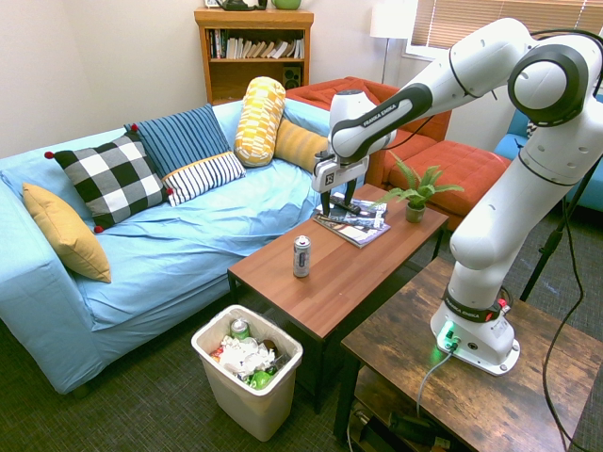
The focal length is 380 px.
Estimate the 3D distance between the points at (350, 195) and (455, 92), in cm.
46.9
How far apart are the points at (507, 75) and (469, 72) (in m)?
0.064
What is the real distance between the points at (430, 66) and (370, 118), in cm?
14.5
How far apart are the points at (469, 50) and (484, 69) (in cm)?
4.2
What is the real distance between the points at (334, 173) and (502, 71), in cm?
46.5
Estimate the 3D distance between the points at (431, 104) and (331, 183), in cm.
36.3
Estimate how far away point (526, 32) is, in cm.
61.8
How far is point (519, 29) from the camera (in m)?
0.615
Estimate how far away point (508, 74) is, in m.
0.657
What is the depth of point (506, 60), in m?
0.631
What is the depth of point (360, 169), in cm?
108.2
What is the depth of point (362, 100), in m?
0.900
